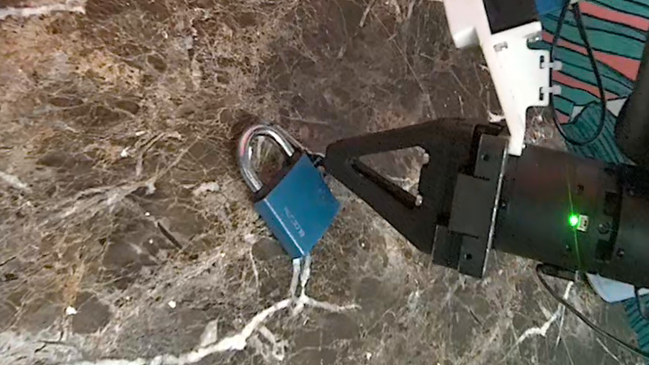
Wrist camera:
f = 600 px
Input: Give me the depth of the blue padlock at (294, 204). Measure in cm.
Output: about 33.9cm
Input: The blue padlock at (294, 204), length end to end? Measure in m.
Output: about 0.072m
